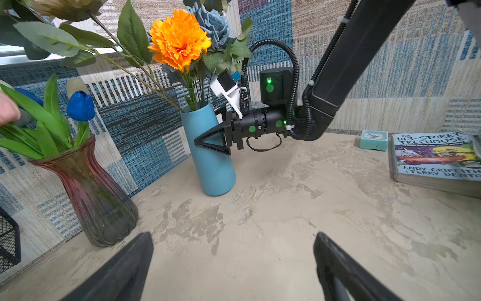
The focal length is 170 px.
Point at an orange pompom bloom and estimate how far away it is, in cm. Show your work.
Pixel: (179, 39)
Edges: (154, 58), (199, 26)
Size in pixels = sqrt((199 - 154)^2 + (58 - 26)^2) = 55 px
Actual size: about 9.0 cm
Depth = focal length * actual size / size in pixels = 170 * 9.0 / 55 = 27.8 cm
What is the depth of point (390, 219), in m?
0.302
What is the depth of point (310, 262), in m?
0.268
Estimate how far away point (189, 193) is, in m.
0.473
